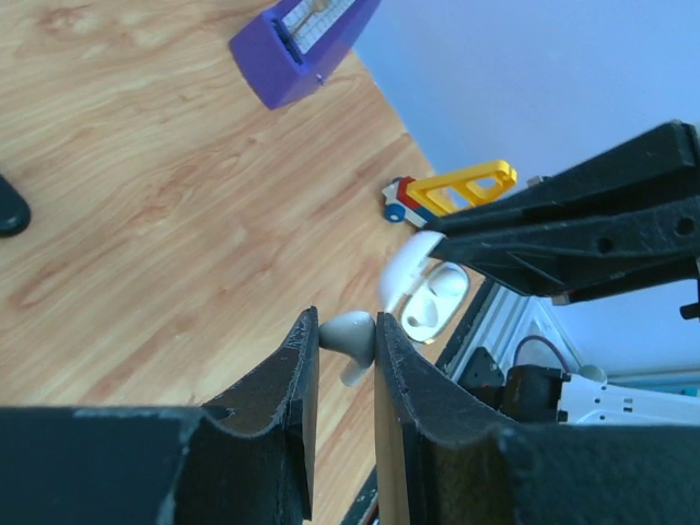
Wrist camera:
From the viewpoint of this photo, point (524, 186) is 75.1 cm away.
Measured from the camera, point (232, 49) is 55.5 cm away.
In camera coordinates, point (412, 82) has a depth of 74.7 cm.
